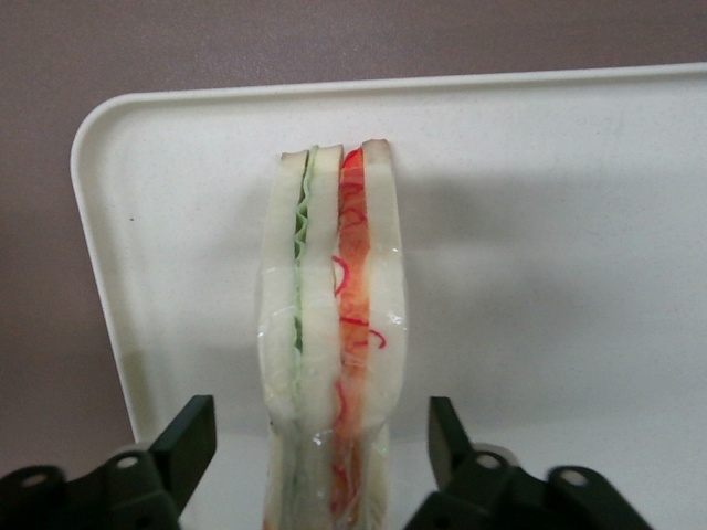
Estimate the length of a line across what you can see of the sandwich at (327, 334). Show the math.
True span ~ 5.0 cm
Edges: (257, 334), (407, 334)
Apparent span = 407 - 257 = 150 px
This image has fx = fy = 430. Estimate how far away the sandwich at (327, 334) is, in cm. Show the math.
Depth = focal length * true span / apparent span = 430 * 5.0 / 150 = 14.3 cm
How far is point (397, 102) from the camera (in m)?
0.180
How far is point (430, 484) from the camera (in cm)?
23.7
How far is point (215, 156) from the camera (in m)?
0.189
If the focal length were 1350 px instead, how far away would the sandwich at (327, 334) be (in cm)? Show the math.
Depth = focal length * true span / apparent span = 1350 * 5.0 / 150 = 45.0 cm
